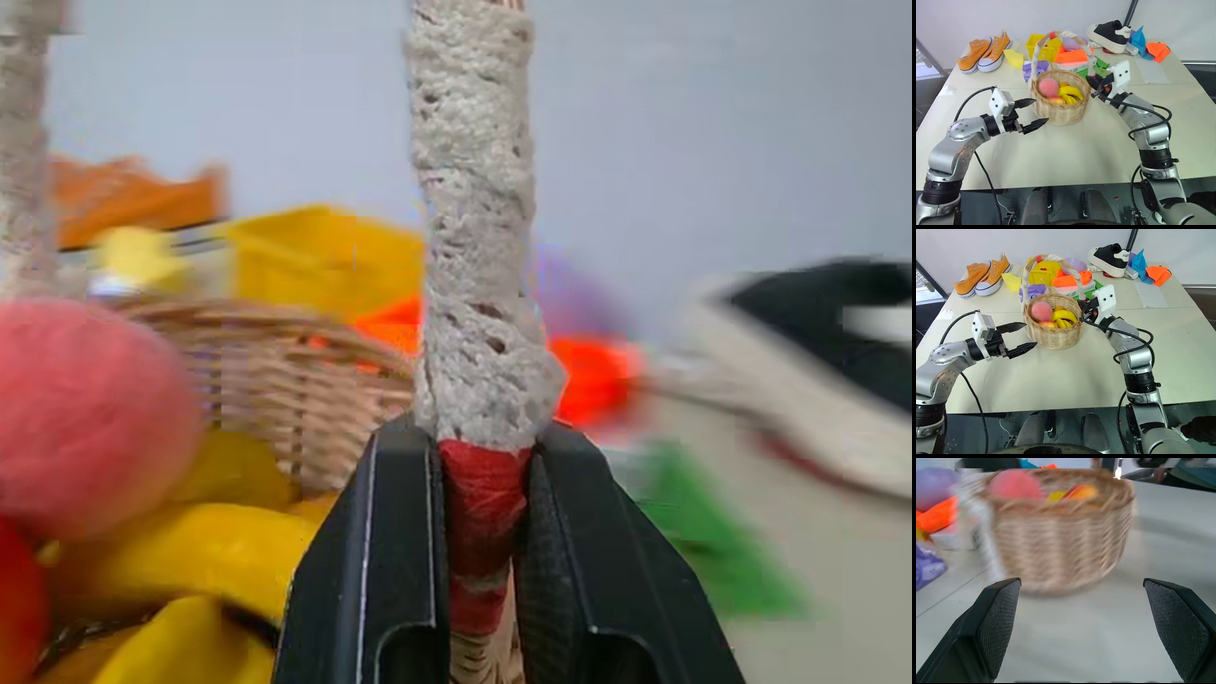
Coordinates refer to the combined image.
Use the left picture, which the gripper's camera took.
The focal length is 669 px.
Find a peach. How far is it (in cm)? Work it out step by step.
Pixel: (65, 416)
Opposite edges: (22, 519), (113, 313)
Span in pixels = sqrt((113 - 22)**2 + (519 - 313)**2) = 225 px
Actual span ~ 6.1 cm
Depth = focal length * actual span / span in pixels = 669 * 6.1 / 225 = 18.1 cm
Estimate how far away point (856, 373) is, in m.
0.365
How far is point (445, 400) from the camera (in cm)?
7.8
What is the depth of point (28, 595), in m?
0.171
